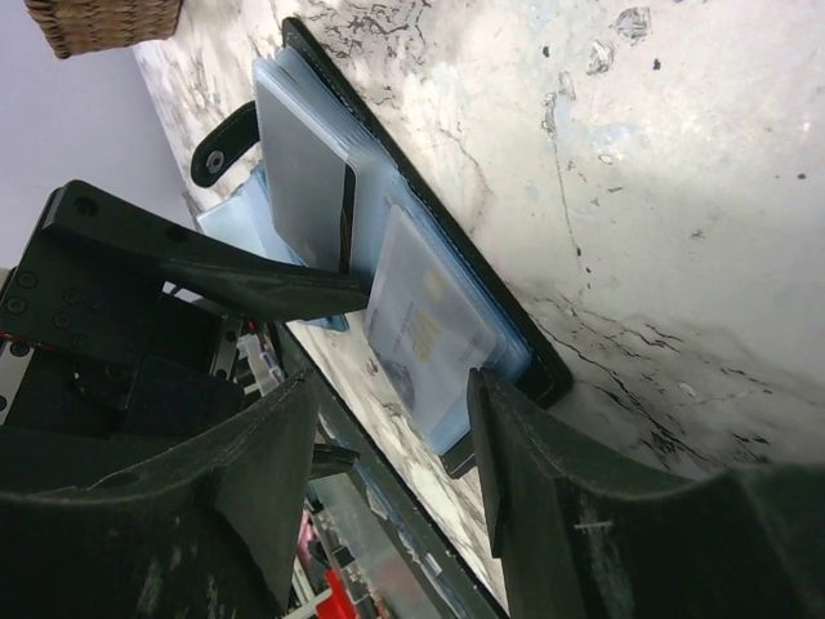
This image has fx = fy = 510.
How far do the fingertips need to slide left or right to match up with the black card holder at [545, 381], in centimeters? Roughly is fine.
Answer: 4 cm to the right
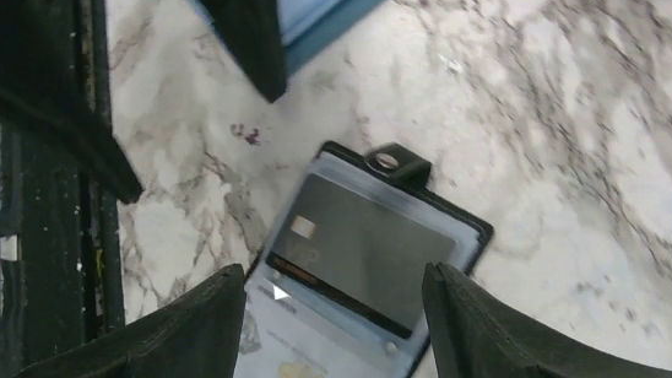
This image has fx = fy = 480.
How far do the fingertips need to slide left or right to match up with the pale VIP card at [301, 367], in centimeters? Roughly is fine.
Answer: 2 cm to the left
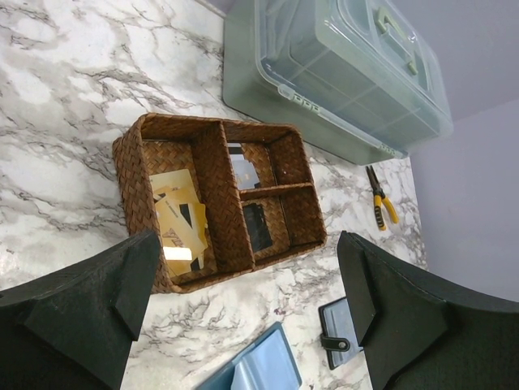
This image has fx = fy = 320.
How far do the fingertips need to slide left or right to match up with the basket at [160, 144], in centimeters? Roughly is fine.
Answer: 13 cm to the left
